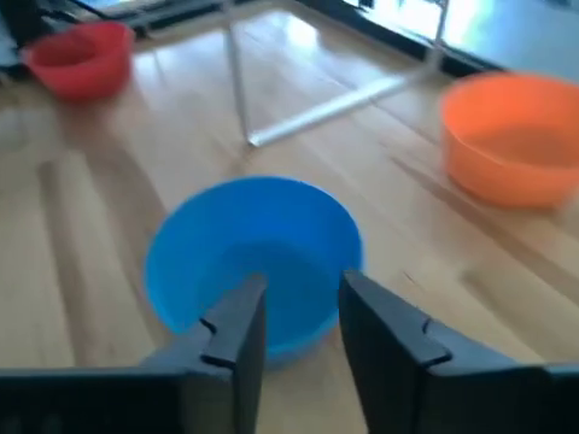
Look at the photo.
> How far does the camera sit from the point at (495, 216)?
Its depth is about 28.4 cm.
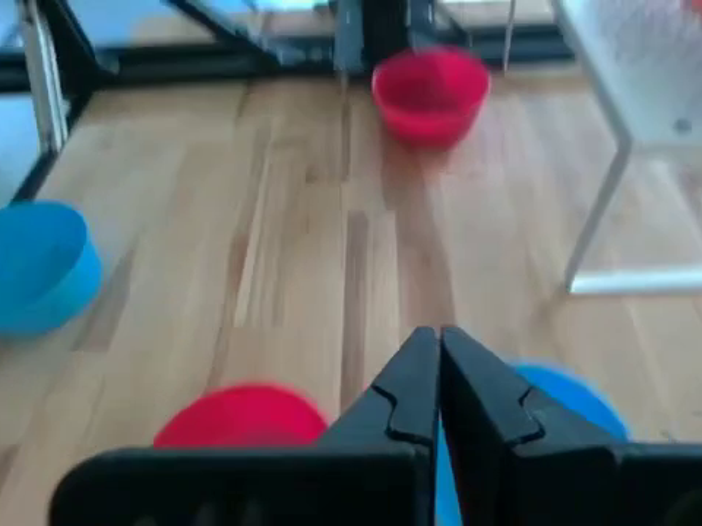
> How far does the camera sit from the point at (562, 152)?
Its depth is about 46.5 cm.
